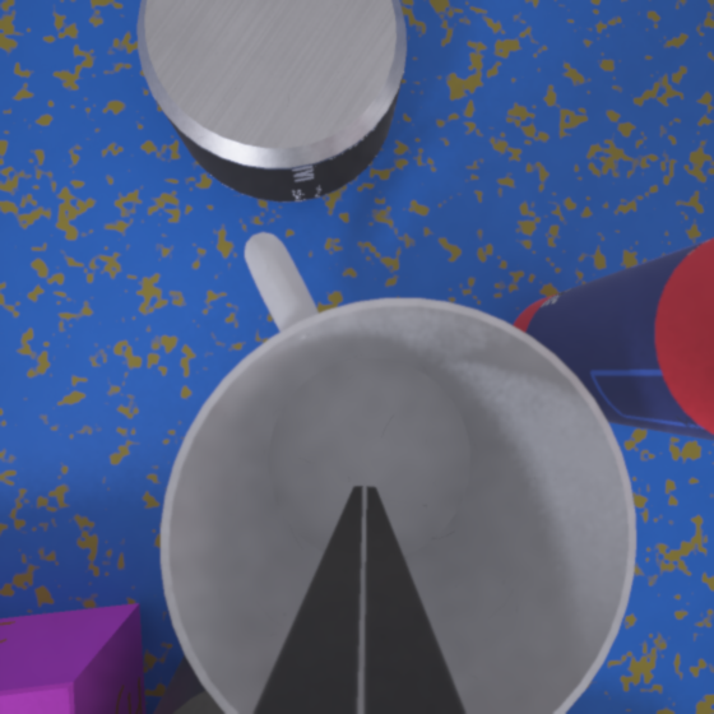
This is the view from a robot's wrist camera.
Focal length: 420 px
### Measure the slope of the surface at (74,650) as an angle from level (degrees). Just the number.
90

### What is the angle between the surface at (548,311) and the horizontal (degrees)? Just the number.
90

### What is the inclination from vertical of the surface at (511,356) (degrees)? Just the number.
2

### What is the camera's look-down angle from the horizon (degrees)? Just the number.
86

